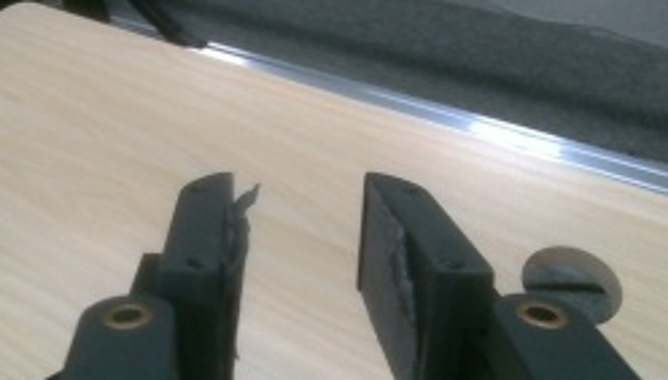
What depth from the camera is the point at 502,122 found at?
1291 millimetres

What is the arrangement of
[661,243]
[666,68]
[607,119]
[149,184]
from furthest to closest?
[666,68] → [607,119] → [149,184] → [661,243]

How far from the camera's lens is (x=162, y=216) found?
372 millimetres

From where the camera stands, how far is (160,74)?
46.1cm

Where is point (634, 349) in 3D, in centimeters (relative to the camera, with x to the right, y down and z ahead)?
(14.7, 7.9, 31.7)

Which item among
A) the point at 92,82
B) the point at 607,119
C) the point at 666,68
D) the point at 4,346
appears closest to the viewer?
the point at 4,346

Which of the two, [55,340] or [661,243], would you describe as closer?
[55,340]

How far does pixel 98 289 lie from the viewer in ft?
1.108

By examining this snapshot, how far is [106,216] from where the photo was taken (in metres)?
0.372

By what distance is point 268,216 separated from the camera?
0.371 m

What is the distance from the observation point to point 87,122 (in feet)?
1.406

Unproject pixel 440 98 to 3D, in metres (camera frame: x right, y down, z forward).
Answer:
(0.229, -0.204, 1.350)

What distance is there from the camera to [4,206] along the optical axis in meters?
0.378

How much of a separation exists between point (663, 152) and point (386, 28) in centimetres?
65.9

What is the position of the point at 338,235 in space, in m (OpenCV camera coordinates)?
(0.001, 0.028, 0.361)

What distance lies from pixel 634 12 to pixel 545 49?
0.258 metres

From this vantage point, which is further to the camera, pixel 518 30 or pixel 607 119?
pixel 518 30

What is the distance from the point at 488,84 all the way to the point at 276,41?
20.73 inches

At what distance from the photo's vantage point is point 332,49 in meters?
1.463

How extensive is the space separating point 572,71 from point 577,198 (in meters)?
1.104

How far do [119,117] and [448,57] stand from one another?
3.642 feet

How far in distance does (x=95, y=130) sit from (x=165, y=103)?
0.188ft
